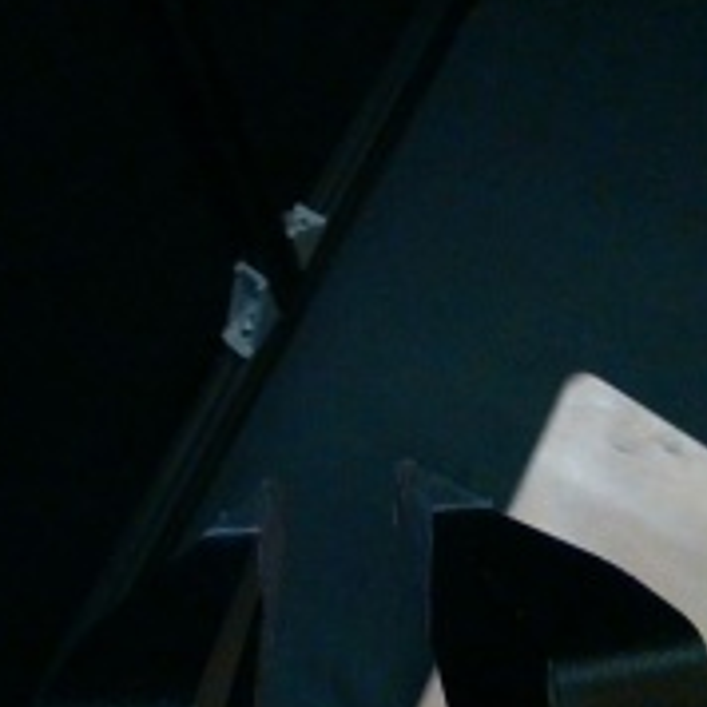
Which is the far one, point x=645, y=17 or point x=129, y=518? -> point x=645, y=17
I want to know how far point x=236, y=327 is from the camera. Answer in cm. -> 38.2 cm
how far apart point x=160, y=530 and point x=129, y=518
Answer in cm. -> 2.0 cm
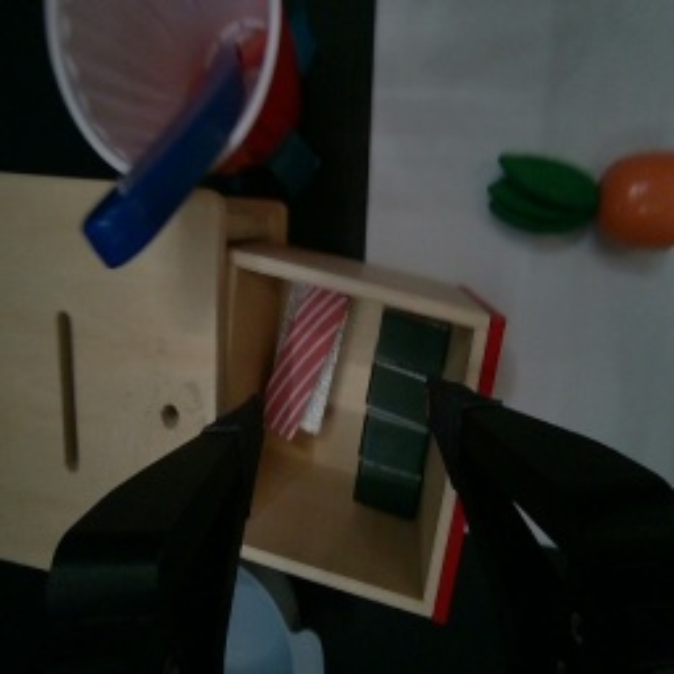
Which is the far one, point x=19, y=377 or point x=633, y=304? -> point x=633, y=304
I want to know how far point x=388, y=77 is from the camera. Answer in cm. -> 29.8 cm
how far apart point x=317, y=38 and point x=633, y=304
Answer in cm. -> 27.1 cm
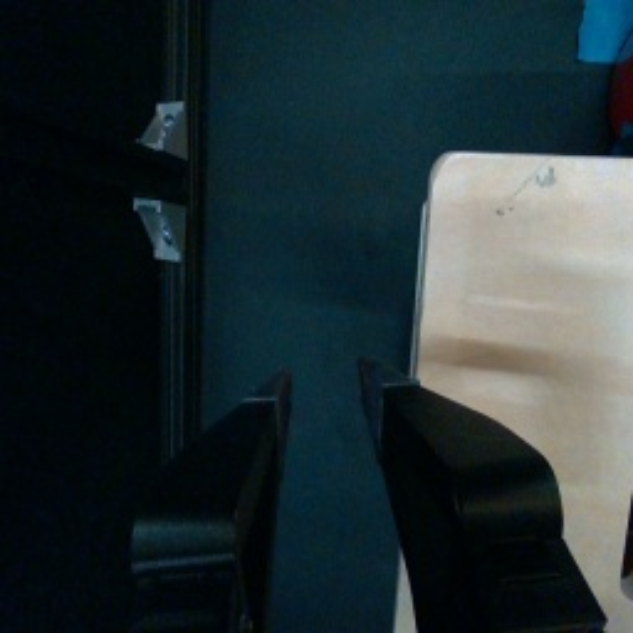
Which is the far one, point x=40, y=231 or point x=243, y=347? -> point x=243, y=347
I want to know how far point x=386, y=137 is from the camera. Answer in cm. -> 27.4 cm
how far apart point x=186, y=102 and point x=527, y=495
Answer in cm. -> 31.1 cm
